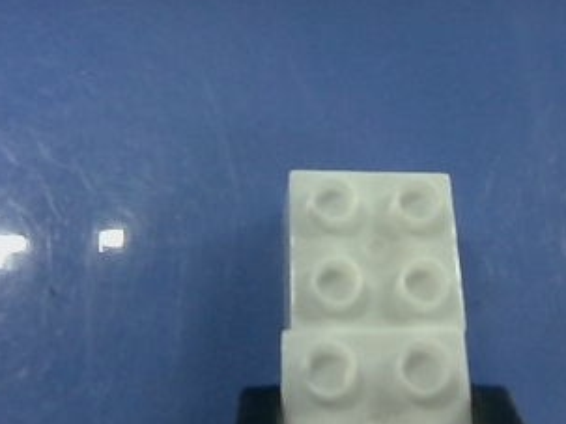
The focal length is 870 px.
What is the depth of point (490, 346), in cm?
17.7
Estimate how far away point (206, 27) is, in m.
0.208
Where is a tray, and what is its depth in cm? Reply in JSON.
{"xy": [83, 150], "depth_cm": 18.9}
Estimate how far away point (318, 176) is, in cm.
16.8
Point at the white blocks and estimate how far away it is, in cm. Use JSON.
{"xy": [372, 353], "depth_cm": 15.0}
